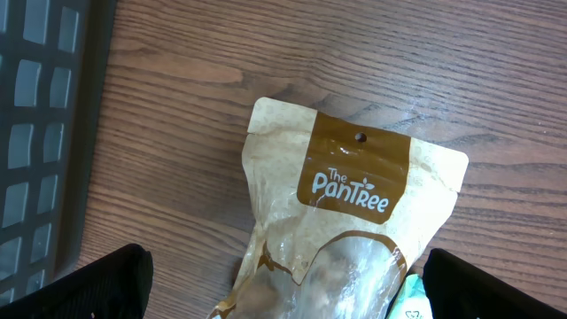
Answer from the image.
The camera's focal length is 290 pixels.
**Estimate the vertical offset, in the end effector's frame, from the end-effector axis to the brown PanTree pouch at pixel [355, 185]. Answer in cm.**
2.2 cm down

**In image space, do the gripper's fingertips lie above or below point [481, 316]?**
Above

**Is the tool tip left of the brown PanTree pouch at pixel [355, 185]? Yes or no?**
Yes

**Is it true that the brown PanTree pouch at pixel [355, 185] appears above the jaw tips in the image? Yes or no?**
Yes

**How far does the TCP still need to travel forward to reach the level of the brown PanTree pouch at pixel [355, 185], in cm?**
8.6 cm

